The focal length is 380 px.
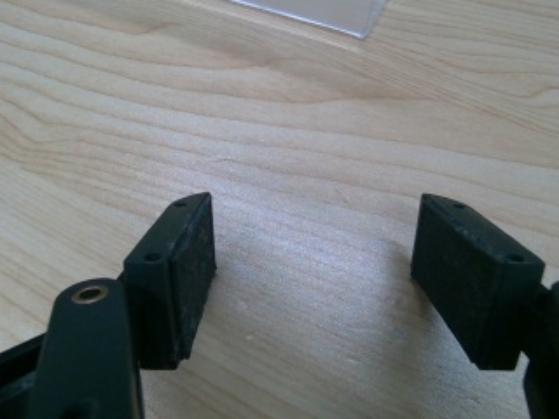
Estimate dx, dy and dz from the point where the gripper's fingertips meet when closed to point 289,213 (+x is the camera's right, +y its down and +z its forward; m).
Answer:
(-0.007, -0.005, 0.006)

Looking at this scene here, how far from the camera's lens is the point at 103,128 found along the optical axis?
13.6cm

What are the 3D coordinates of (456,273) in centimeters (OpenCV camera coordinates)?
(3.6, 1.3, 7.7)

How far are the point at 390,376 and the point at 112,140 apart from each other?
11.5 cm

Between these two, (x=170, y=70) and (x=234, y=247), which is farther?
(x=170, y=70)

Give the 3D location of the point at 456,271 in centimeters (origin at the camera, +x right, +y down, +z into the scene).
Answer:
(3.6, 1.3, 7.7)

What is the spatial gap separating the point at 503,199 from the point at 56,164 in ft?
0.483

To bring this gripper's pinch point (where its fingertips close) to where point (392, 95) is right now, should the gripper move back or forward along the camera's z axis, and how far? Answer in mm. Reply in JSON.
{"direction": "forward", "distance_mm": 30}

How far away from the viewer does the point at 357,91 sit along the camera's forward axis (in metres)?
0.143

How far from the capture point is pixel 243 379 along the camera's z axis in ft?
0.310

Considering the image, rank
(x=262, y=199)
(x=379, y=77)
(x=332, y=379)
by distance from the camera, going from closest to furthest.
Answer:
(x=332, y=379) < (x=262, y=199) < (x=379, y=77)

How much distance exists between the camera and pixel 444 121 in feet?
0.444

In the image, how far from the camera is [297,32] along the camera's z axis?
0.160 m

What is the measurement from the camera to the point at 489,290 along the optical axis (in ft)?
0.222

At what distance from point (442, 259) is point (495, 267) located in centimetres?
1.6

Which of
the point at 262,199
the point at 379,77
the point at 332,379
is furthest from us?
the point at 379,77

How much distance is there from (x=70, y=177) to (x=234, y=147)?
0.055m

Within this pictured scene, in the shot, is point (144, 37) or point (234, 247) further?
point (144, 37)

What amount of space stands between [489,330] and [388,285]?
0.124 ft

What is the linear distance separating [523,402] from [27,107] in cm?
18.3

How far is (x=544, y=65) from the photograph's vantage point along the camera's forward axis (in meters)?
0.149

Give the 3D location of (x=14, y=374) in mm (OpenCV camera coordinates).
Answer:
(-42, 26, 61)

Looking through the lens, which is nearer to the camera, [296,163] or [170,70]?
[296,163]

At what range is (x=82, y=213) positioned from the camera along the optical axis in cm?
11.9

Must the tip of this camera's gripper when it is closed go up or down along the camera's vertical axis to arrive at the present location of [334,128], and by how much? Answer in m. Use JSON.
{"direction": "up", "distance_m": 0.035}

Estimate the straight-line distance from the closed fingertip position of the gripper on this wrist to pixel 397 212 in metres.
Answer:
0.027

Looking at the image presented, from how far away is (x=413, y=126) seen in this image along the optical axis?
0.134 m
